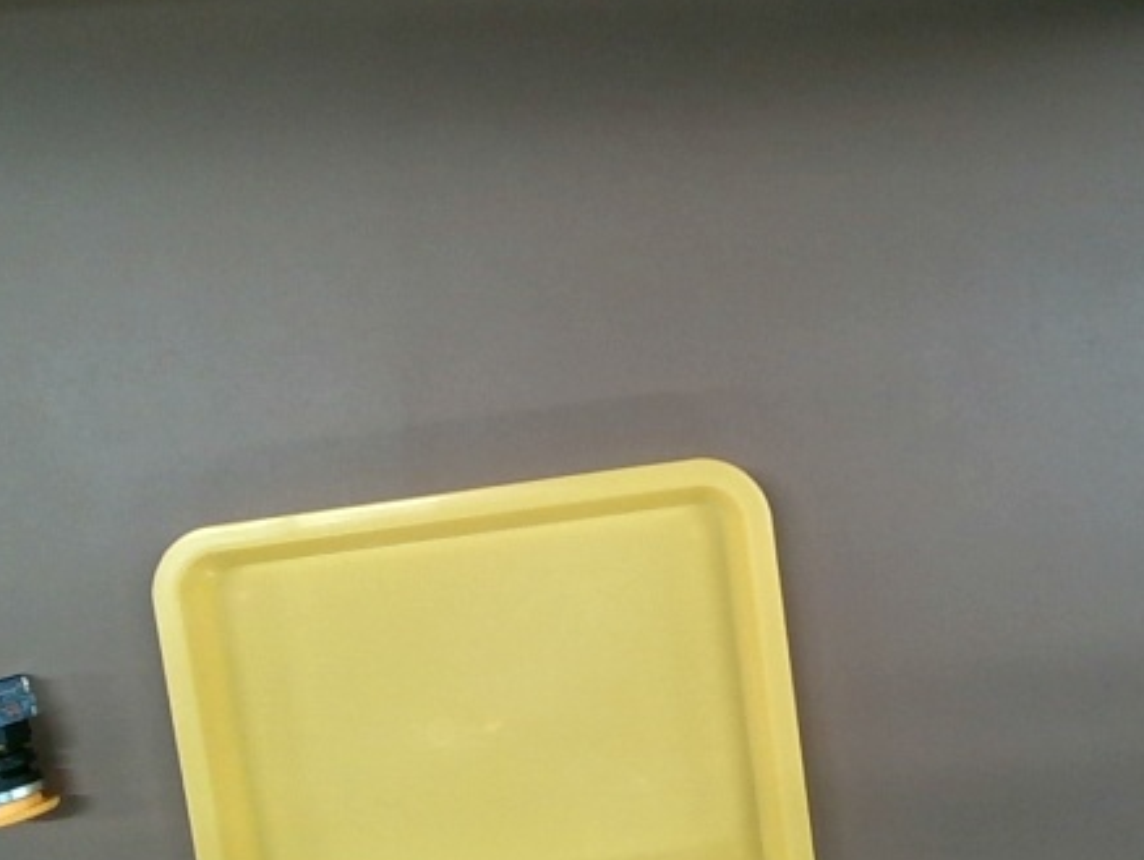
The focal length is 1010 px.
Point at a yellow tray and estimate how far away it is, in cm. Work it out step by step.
Pixel: (487, 717)
Endpoints: (183, 776), (793, 690)
Span in pixels = sqrt((793 - 183)^2 + (776 - 690)^2) = 616 px
Physical span ≈ 33.2 cm
Depth = focal length * physical span / span in pixels = 1010 * 33.2 / 616 = 54.4 cm
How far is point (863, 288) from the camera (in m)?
0.559
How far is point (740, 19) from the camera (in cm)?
55.1
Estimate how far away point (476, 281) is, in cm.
55.8
